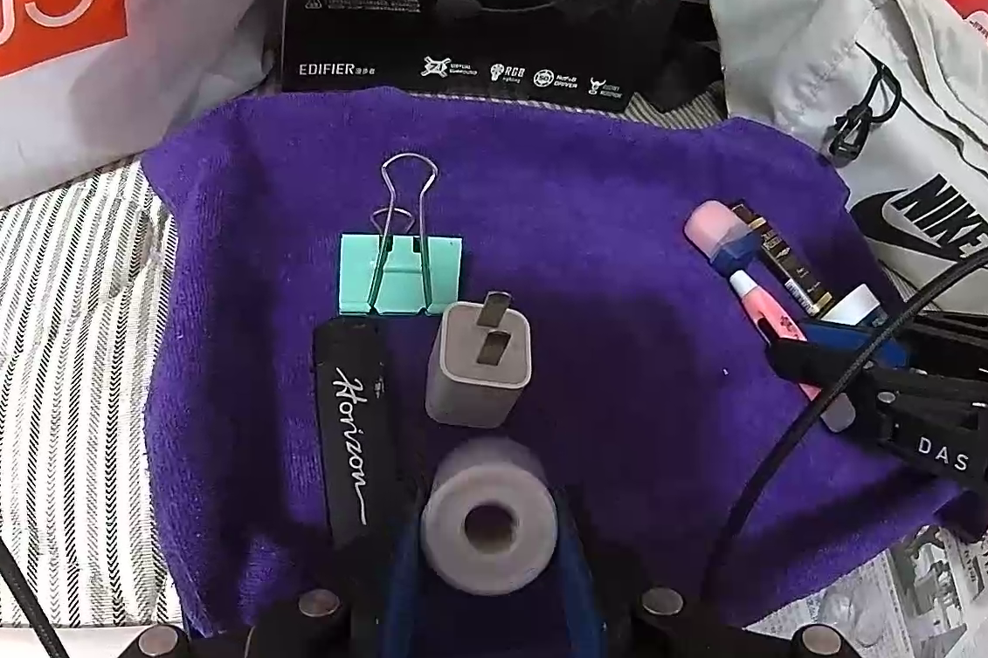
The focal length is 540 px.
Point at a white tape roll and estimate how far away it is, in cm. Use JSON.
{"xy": [487, 516], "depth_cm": 11.6}
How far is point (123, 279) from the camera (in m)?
0.169
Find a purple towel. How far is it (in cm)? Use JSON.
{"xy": [583, 282], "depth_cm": 21.3}
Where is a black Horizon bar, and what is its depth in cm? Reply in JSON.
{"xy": [351, 422], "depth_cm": 14.7}
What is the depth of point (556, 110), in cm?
22.0
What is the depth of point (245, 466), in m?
0.131
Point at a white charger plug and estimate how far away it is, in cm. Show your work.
Location: (481, 370)
Edges: (430, 354), (531, 365)
Span in the image = sqrt((531 - 430)^2 + (365 - 354)^2) = 102 px
Real span: about 2.9 cm
Depth = focal length * real span / span in the image = 540 * 2.9 / 102 = 15.4 cm
